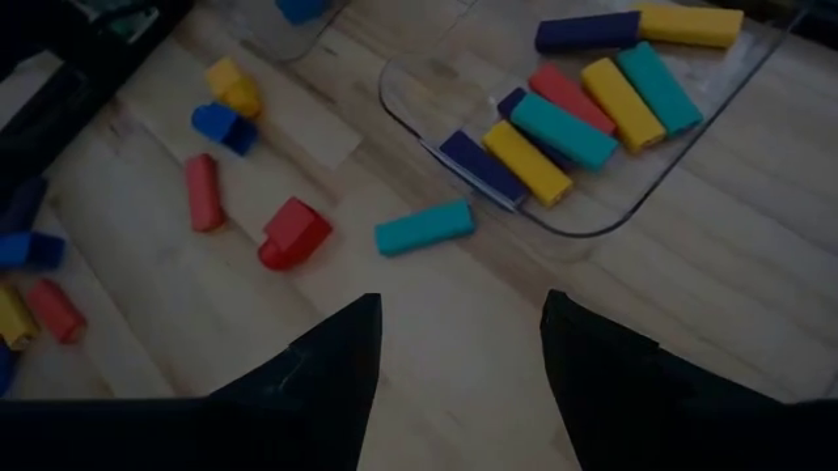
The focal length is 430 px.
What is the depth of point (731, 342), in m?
0.264
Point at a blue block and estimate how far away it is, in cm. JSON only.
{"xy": [443, 223], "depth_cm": 32.2}
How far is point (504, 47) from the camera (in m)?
0.368
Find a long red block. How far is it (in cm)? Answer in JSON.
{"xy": [56, 313], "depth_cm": 40.1}
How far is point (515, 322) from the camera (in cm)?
30.2
